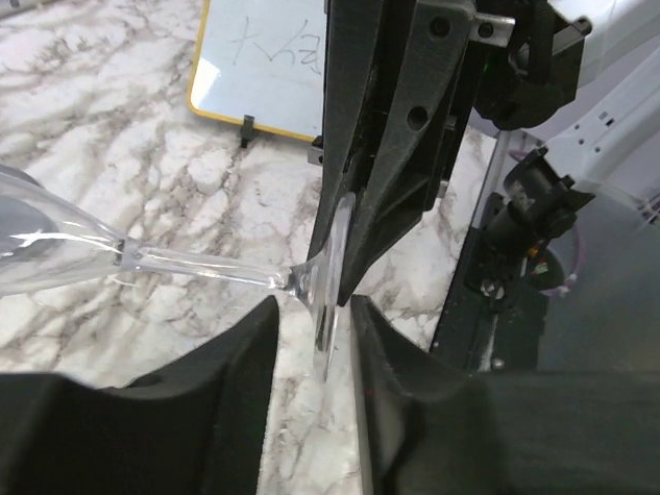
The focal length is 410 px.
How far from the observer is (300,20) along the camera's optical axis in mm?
554

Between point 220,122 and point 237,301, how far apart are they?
10.88 inches

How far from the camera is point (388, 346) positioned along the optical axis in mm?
93

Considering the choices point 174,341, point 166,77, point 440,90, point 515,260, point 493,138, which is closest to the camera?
point 440,90

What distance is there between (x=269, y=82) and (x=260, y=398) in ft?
1.68

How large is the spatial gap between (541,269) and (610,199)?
27.9 centimetres

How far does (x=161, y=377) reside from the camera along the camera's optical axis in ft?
0.25

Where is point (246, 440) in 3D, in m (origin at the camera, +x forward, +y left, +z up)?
(0.088, 0.018, -0.042)

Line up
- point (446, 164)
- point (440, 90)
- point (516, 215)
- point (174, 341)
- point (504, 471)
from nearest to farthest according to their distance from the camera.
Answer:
1. point (504, 471)
2. point (440, 90)
3. point (446, 164)
4. point (174, 341)
5. point (516, 215)

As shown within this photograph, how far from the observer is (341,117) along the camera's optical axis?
169 mm

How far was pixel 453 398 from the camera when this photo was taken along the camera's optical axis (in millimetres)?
37

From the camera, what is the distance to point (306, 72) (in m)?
0.55

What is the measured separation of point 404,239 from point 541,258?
8.35 inches

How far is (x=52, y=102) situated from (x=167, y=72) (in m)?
0.16

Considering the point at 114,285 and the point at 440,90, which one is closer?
the point at 440,90

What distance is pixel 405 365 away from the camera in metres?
0.08

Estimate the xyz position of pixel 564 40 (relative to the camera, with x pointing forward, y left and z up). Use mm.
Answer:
(255, -148, 130)

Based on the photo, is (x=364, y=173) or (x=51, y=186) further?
(x=51, y=186)

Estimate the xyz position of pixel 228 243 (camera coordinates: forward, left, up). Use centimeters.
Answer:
(45.4, 11.2, 0.5)

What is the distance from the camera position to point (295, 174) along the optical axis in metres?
0.54

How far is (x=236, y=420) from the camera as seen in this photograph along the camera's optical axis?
7.8 centimetres

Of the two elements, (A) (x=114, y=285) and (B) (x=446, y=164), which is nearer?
(B) (x=446, y=164)

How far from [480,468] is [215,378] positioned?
55 mm
